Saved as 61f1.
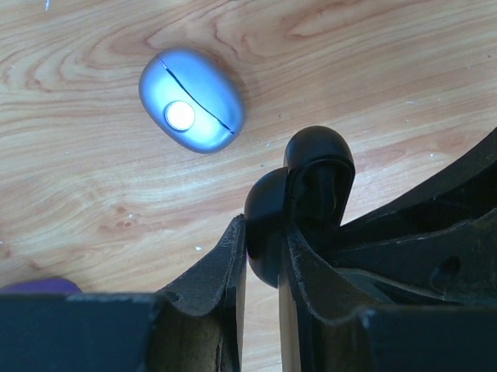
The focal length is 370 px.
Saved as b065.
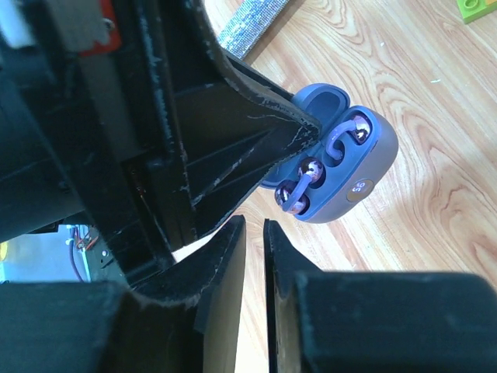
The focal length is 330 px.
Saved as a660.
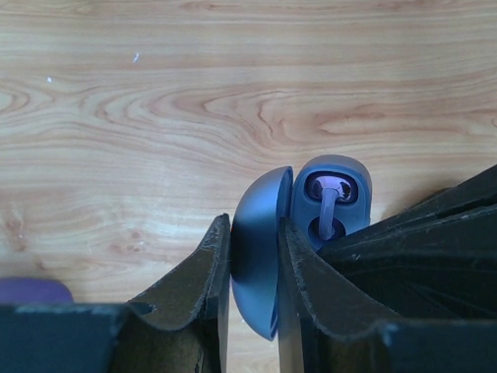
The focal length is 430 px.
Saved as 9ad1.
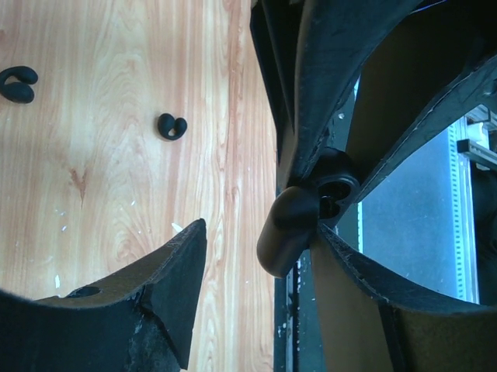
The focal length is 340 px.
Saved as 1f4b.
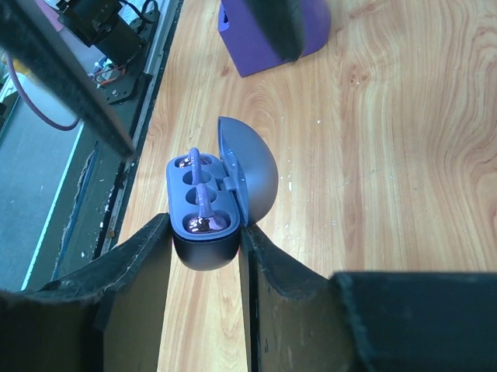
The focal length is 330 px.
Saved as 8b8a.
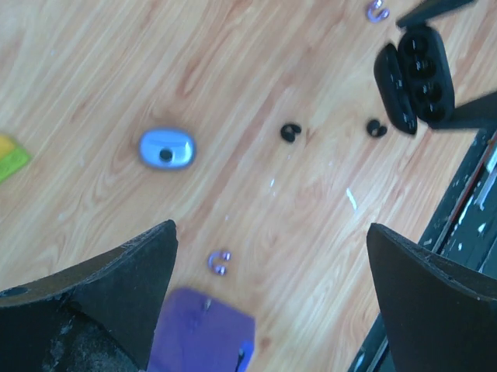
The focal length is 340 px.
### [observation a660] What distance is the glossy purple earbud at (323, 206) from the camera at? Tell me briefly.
Roughly 5.5 in from the viewpoint.

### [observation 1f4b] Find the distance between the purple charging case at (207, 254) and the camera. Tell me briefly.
4.9 in from the camera.

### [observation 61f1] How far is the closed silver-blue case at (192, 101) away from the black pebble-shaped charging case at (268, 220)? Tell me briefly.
Roughly 4.2 in in a straight line.

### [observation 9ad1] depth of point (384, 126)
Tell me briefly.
About 4.9 in.

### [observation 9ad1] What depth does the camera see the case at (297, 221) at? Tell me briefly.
Estimated at 5.1 in.

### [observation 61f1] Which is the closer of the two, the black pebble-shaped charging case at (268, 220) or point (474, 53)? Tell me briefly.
the black pebble-shaped charging case at (268, 220)

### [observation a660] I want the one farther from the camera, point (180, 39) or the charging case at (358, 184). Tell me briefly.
Point (180, 39) is further.

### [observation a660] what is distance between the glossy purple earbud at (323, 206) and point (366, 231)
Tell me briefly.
Somewhere around 1.0 in.

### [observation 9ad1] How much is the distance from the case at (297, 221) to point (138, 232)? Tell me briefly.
I'd say 7.5 in.

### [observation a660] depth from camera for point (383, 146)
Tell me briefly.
12.0 in or so.

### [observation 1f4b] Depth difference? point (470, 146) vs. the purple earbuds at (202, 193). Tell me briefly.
Estimated 4.9 in.

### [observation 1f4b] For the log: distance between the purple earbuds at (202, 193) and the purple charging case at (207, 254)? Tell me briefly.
Around 0.9 in.

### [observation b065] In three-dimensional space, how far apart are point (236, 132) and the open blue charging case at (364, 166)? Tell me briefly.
Just about 2.5 in.

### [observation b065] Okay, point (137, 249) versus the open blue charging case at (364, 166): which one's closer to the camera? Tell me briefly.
The closer one is point (137, 249).

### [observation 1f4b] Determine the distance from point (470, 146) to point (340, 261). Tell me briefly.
Somewhere around 4.9 in.

